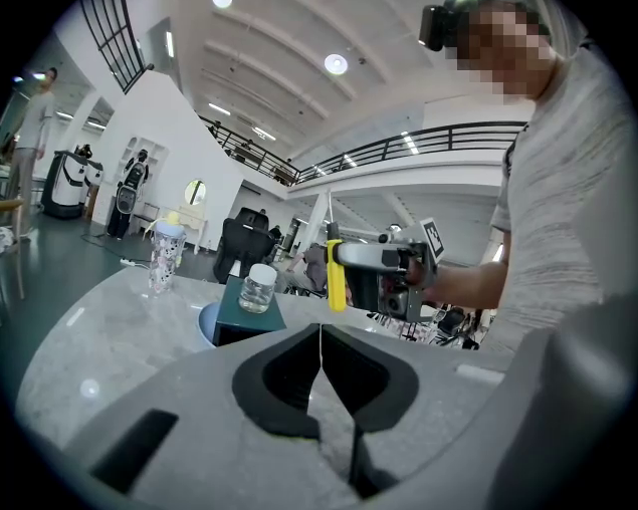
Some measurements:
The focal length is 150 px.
Input: Now find how far the point near <339, 276> is from pixel <258, 266>. Report lengths in m. Leave out the unit.
Output: 0.24
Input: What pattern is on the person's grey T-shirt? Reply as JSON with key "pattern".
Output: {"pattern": "streaks"}
Input: Pixel <190, 340> — depth? Report lengths in m. Leave out the unit.
Output: 0.25
Input: How distant is pixel <354, 224> from pixel <190, 340>? Report lengths in m. Leave out the unit.
Output: 4.97
Input: Answer this for the image: the point near <339, 276> closer to the camera than pixel <187, 309>? (Y/N)
Output: Y
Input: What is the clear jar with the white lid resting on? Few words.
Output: A dark teal box
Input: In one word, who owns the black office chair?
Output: Unknown
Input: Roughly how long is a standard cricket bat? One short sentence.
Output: A full-size cricket bat is a little under one metre long.
